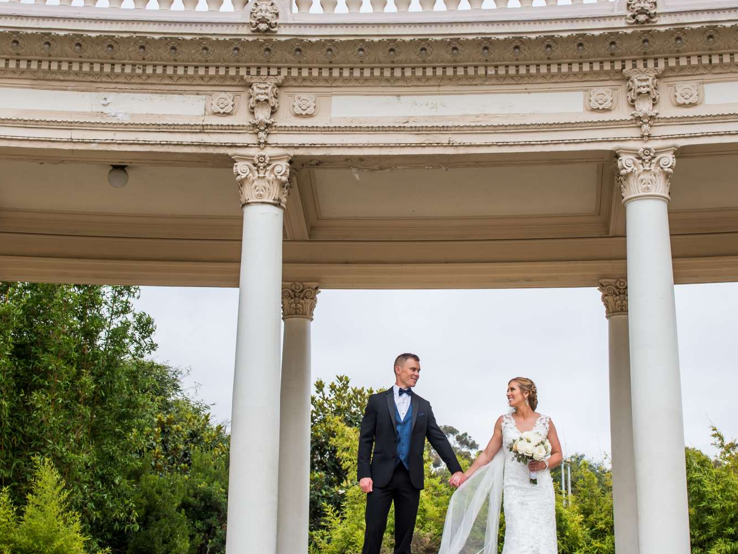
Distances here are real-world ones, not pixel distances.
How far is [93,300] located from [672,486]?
28267mm

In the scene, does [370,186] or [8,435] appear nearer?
[370,186]

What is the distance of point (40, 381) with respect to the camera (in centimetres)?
3468

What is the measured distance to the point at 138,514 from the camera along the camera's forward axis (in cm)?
3795

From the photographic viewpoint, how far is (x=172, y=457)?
4586cm

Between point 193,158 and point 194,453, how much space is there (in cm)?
3245

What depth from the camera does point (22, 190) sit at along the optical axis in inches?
630

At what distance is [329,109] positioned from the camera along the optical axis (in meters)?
13.0

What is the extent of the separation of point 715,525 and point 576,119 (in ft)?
48.1

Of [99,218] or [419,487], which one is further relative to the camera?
[99,218]

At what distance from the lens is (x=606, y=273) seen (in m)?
16.6

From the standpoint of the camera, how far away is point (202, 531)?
43215 millimetres

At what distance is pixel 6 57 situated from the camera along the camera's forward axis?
12.9 m

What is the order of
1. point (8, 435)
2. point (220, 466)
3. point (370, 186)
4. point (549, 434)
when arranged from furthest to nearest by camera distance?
1. point (220, 466)
2. point (8, 435)
3. point (370, 186)
4. point (549, 434)

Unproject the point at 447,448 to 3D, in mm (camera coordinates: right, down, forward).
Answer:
(775, 1699, 10713)

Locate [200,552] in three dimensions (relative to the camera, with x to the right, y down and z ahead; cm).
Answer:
(-682, 1113, 4414)

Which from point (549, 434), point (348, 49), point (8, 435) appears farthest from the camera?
point (8, 435)

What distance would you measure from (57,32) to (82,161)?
1605mm

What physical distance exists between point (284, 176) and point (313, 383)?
24.4 metres

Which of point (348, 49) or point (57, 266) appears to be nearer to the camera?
point (348, 49)

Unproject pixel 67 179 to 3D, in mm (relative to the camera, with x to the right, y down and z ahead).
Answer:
(-4277, -1385, 15467)

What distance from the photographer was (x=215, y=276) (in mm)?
17308

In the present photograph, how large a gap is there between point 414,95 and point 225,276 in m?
5.69
